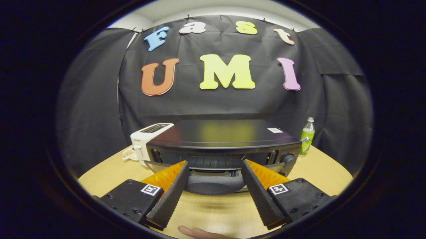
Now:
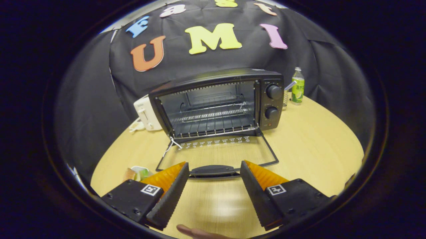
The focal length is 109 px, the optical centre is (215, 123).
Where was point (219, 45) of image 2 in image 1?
[231, 83]
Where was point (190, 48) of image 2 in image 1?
[202, 81]
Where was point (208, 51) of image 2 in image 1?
[219, 89]
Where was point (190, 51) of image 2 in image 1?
[201, 86]
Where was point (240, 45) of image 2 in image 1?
[253, 85]
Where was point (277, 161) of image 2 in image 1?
hidden
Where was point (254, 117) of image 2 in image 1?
hidden
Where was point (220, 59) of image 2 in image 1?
[230, 100]
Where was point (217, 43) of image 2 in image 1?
[230, 80]
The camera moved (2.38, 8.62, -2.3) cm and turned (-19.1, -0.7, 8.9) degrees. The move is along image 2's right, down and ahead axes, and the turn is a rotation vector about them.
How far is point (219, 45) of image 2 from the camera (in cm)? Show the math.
In image 1: (231, 83)
Lens distortion: too large to triangulate
Estimated depth ≈ 50.6 cm
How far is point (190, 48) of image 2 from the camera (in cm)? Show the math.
In image 1: (202, 81)
Lens distortion: too large to triangulate
Estimated depth ≈ 51.6 cm
